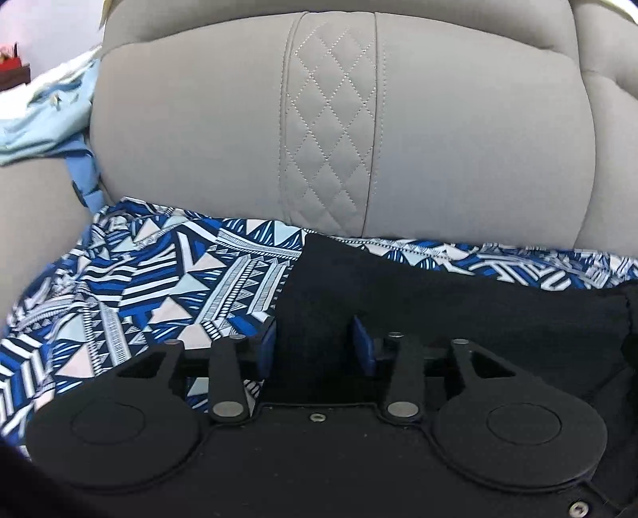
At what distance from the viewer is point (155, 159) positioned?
0.288m

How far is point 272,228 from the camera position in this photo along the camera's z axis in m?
0.290

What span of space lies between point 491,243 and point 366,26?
25.2 centimetres

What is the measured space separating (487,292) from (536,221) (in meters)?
0.164

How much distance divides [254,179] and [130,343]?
0.183m

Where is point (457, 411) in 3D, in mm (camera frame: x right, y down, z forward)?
(32, 36, 56)

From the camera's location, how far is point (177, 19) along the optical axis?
0.800 feet

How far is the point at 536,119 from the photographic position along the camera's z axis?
0.218m

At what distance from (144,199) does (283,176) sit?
0.186 metres

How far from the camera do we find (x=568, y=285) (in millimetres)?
208

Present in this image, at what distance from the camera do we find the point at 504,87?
8.36 inches

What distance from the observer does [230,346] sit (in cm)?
9.6

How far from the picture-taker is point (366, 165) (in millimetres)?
251

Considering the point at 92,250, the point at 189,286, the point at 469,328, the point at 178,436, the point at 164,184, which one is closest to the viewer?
the point at 178,436

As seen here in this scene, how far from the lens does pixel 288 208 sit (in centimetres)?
28.3

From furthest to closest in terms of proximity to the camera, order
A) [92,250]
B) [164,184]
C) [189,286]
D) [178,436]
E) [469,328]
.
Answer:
[164,184], [92,250], [189,286], [469,328], [178,436]

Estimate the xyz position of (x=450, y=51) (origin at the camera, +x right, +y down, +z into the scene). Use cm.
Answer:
(12.3, -18.8, 21.1)

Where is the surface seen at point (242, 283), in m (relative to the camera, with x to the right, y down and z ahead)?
(-0.058, 0.023, 0.218)

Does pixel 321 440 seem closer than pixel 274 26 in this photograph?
Yes

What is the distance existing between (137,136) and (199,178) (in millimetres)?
107

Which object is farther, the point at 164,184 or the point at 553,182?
the point at 164,184

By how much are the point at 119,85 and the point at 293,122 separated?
0.253 m
